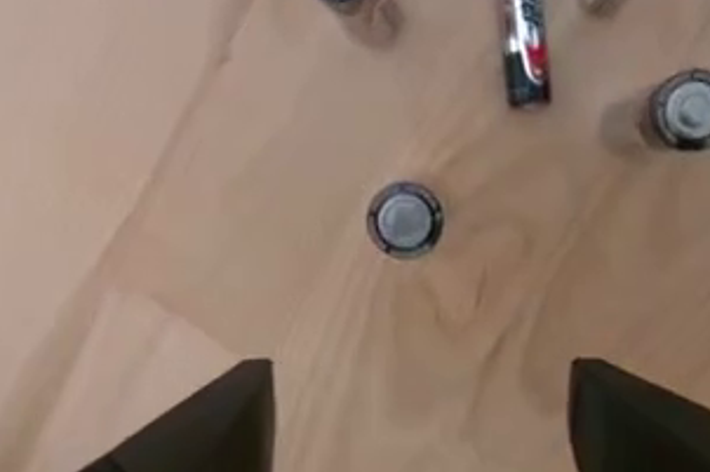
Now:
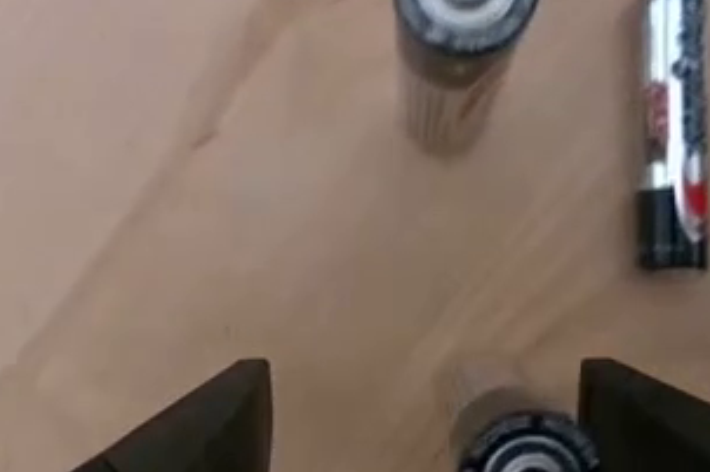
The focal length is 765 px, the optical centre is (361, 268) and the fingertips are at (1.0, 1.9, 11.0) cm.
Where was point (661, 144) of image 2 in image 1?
[512, 23]
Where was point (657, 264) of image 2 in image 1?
[517, 103]
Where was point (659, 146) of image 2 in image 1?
[511, 25]
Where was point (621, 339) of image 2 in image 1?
[503, 155]
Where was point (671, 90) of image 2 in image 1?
out of view
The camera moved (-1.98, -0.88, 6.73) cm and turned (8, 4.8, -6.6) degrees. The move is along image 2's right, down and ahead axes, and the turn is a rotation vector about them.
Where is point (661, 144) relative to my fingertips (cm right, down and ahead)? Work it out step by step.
In image 1: (512, 23)
Lens distortion: small
With the camera's turn undone = (512, 23) rotated by (-8, -4.8, 6.6) degrees = (462, 153)
Disparity in x = 462 - 661 = -199 px
Pixels from centre = 462 - 361 = 101 px
Depth = (focal length * move right - pixels from centre * move ahead) / disparity = (765 * (-1.98) - 101 * 6.73) / (-199) = (-1514.7 - 679.73) / (-199) = -2194.43 / (-199) = 11.0 cm
Right of the camera = (x - centre x) * depth / focal length = (661 - 361) * 11.0 / 765 = 4.3 cm
Down from the camera = (y - centre y) * depth / focal length = (144 - 268) * 11.0 / 765 = -1.8 cm
Offset = (right, down, depth) - fingertips = (4.3, -1.8, 11.0) - (1.0, 1.9, 11.0) = (3.3, -3.7, 0.0) cm
Is that point where the fingertips would close? no
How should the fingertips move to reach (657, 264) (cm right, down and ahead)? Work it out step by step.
In image 1: (517, 103)
Lens distortion: small
With the camera's turn undone = (517, 103) rotated by (-8, -4.8, 6.6) degrees = (460, 228)
Disparity in x = 460 - 657 = -197 px
Pixels from centre = 460 - 361 = 99 px
Depth = (focal length * move right - pixels from centre * move ahead) / disparity = (765 * (-1.98) - 99 * 6.73) / (-197) = (-1514.7 - 666.27) / (-197) = -2180.97 / (-197) = 11.1 cm
Right of the camera = (x - centre x) * depth / focal length = (657 - 361) * 11.1 / 765 = 4.3 cm
Down from the camera = (y - centre y) * depth / focal length = (264 - 268) * 11.1 / 765 = -0.1 cm
Offset = (right, down, depth) - fingertips = (4.3, -0.1, 11.1) - (1.0, 1.9, 11.0) = (3.3, -2.0, 0.1) cm
Is that point where the fingertips would close? maybe
